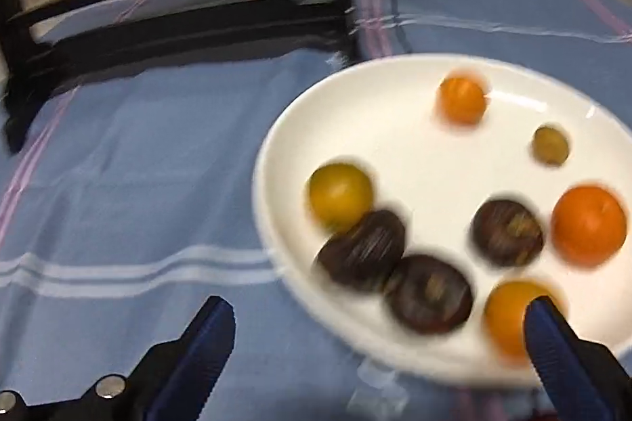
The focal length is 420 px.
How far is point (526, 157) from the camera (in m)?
0.280
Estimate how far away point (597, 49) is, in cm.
42.5
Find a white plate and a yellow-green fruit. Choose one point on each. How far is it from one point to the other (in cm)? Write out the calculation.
White plate: pixel (374, 112), depth ≈ 29.4 cm
Yellow-green fruit: pixel (341, 191), depth ≈ 20.4 cm
Difference in the image plane ≈ 5.9 cm
Depth difference = 29.4 - 20.4 = 9.0 cm
Straight-line distance = √(difference in the image plane² + depth difference²) = √(5.9² + 9.0²) = 10.8 cm
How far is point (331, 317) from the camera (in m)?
0.160
